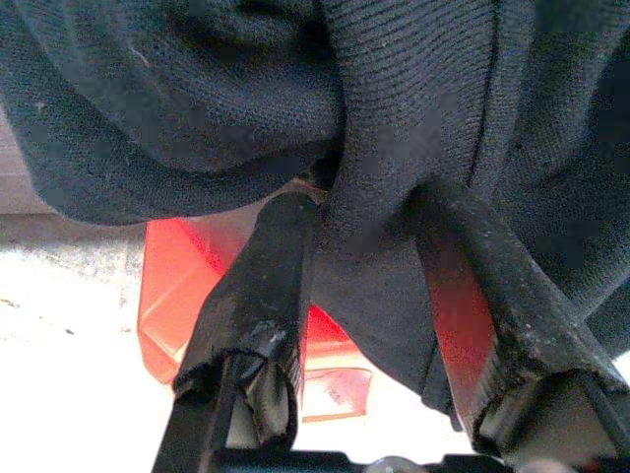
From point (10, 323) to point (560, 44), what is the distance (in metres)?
0.95

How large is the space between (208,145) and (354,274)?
6.0 centimetres

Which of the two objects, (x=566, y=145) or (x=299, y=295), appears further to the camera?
(x=566, y=145)

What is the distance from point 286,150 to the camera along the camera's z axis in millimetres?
79

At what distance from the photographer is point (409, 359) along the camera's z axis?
140 millimetres

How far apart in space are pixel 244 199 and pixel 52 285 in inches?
34.23

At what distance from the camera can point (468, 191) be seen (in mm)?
88

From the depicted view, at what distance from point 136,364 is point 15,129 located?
0.72m

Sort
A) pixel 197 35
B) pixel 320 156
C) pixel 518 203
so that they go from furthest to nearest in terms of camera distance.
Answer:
pixel 518 203, pixel 320 156, pixel 197 35

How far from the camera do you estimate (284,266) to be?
67 millimetres

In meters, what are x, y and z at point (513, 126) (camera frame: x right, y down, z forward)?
(0.044, -0.023, 0.088)

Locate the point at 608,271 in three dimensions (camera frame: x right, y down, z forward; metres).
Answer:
(0.069, 0.010, 0.094)

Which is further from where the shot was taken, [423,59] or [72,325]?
[72,325]

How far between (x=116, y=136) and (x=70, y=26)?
0.082 ft

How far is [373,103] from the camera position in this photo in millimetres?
67

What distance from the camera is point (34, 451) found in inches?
25.57

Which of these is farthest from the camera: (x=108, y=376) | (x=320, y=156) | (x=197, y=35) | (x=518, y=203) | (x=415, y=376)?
(x=108, y=376)

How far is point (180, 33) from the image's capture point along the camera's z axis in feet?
0.19

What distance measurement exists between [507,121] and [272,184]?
5.3 centimetres

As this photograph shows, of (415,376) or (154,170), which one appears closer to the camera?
(154,170)

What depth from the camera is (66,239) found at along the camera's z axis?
2.725 ft

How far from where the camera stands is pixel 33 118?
0.290 feet

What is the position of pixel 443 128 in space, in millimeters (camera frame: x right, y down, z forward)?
(25, -20, 80)
